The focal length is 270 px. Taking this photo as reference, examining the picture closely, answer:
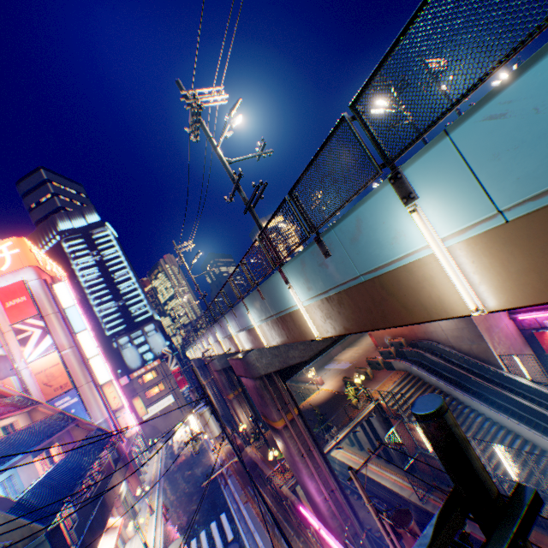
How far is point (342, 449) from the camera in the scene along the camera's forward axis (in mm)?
28938

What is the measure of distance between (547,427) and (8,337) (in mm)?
48369

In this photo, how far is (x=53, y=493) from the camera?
14.3m

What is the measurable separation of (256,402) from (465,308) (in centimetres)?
1557

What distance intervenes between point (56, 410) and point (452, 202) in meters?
35.1

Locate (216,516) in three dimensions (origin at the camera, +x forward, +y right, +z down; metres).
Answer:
(19.56, -4.13, 17.33)

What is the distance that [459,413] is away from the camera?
19750mm

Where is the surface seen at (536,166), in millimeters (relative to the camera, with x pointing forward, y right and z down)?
(2984, 2858, -1170)

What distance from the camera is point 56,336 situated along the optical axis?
31.2 meters

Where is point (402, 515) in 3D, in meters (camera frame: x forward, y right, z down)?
(10.95, 5.15, 9.63)

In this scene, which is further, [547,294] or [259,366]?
[259,366]

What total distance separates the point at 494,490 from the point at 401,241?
12.4 feet

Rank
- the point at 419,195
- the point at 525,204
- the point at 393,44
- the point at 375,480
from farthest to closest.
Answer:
1. the point at 375,480
2. the point at 419,195
3. the point at 393,44
4. the point at 525,204

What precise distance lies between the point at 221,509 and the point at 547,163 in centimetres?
2608

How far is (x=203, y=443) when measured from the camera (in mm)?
35031

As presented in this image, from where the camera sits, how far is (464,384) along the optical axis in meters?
22.0

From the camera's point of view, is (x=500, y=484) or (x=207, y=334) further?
(x=207, y=334)

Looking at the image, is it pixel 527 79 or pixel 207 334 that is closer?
pixel 527 79

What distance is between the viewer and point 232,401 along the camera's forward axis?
92.2ft

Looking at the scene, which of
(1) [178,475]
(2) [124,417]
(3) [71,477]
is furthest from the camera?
(2) [124,417]

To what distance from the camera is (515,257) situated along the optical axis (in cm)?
352

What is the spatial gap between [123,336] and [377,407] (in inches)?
3074

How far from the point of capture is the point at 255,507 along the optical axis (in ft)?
58.7
